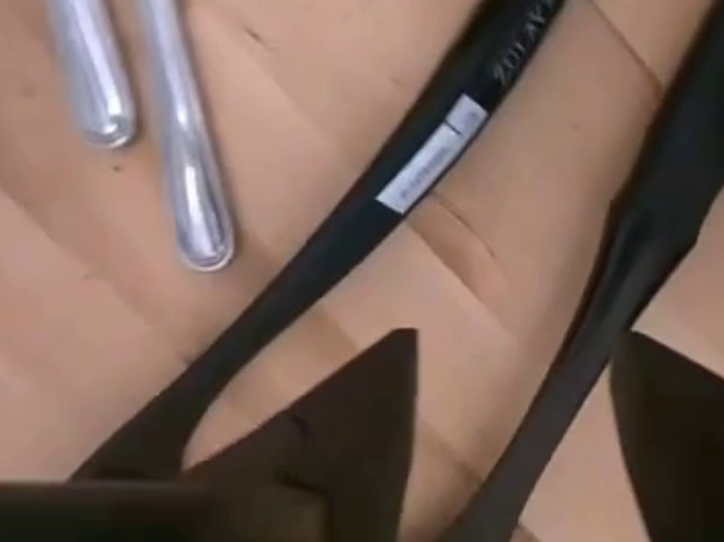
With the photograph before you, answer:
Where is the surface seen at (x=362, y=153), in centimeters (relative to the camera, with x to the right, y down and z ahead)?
(0.1, -3.8, 21.7)

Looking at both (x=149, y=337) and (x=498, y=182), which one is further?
(x=149, y=337)

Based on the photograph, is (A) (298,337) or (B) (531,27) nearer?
(B) (531,27)

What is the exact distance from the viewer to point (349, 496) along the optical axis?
0.067 meters

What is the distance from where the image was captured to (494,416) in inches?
9.09

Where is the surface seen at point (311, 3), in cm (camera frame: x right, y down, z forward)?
(-1.5, -8.4, 20.9)

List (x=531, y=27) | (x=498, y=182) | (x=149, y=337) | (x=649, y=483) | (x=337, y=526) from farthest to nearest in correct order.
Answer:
(x=149, y=337) > (x=498, y=182) > (x=531, y=27) > (x=649, y=483) > (x=337, y=526)

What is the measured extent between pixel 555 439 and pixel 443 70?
123 millimetres

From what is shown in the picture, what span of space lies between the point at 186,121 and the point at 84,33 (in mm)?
40

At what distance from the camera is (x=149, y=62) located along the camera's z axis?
0.721ft

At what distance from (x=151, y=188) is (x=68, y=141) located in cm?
3.0

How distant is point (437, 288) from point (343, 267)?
0.124 ft

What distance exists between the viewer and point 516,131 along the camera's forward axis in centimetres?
20.7

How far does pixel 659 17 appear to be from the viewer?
19.2cm

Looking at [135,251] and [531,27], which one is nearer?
[531,27]

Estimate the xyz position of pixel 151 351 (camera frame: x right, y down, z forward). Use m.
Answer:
(-0.071, 0.028, 0.245)

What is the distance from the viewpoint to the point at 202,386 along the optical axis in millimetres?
230

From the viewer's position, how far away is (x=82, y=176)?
233 millimetres

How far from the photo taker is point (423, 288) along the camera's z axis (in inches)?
8.82

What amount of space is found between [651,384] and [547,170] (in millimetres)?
135

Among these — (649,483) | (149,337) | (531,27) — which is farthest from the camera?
(149,337)

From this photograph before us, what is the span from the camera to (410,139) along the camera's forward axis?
18.6 centimetres

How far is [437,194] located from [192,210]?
80 mm
